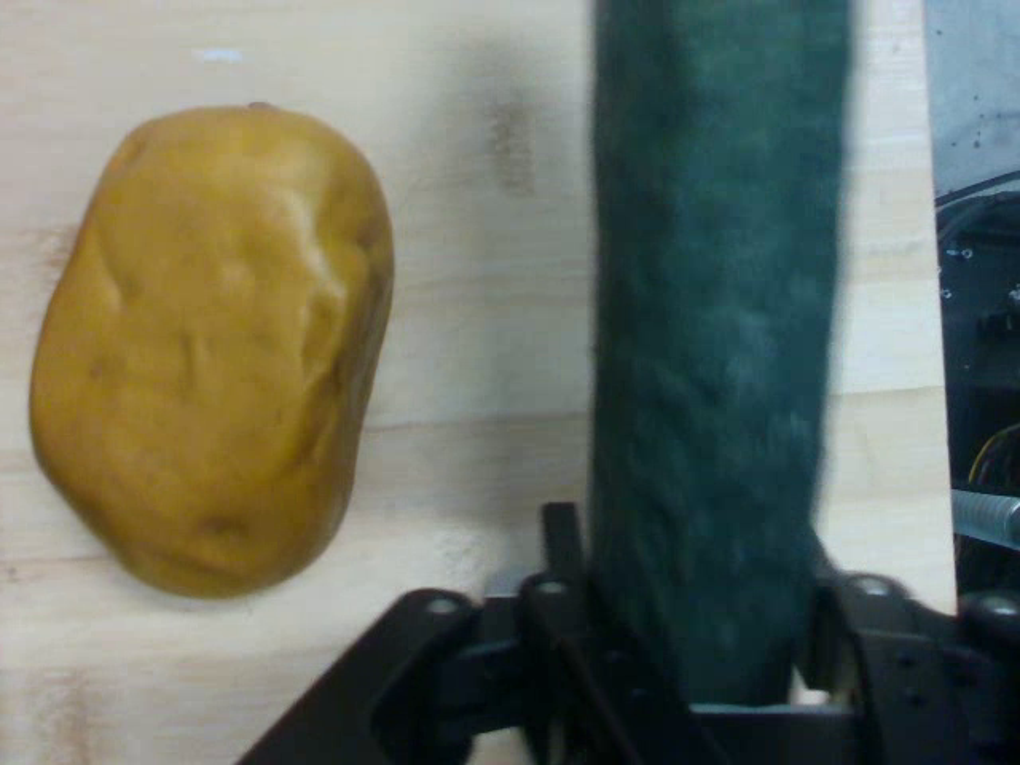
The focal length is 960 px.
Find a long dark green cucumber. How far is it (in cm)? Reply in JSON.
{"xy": [716, 321], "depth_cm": 12.3}
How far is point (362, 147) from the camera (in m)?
0.21
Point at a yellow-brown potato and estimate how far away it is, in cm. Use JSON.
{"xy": [217, 343], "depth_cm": 16.8}
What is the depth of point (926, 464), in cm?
22.4
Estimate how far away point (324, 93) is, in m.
0.21
